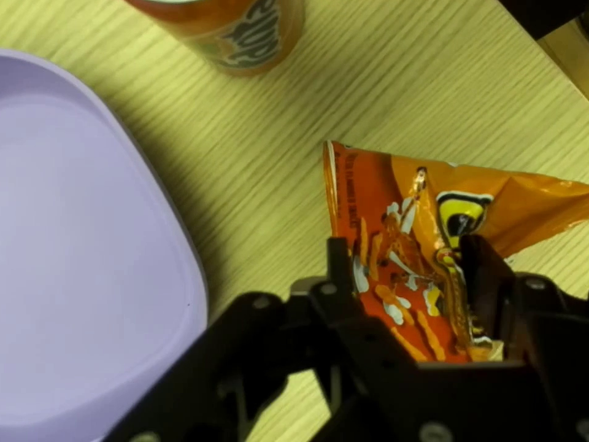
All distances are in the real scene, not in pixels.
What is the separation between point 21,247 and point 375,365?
21.9 cm

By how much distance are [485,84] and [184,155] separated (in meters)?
0.153

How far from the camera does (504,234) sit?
0.550 ft

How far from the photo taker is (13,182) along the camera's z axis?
0.771 ft

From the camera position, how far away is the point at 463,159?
8.61 inches

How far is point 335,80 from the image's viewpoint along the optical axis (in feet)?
0.717

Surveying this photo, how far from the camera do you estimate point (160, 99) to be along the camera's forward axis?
0.226 meters

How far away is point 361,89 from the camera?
0.218m

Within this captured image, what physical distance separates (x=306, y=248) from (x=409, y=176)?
7.5 cm

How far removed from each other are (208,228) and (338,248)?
3.92 inches

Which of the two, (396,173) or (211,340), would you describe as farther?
(396,173)

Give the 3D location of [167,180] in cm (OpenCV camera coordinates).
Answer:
(-6.4, -2.1, 23.1)

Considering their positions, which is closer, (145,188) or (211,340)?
(211,340)

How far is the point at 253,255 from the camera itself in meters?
0.233

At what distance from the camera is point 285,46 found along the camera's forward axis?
7.78 inches

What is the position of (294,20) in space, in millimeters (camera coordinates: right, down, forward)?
(0, -84, 188)

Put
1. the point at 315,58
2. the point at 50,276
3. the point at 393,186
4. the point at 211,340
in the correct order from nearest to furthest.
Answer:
the point at 211,340, the point at 393,186, the point at 315,58, the point at 50,276

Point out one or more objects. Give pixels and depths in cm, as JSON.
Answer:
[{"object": "purple plate", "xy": [51, 245], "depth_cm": 23.8}, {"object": "bag", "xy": [378, 185], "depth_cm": 18.4}]
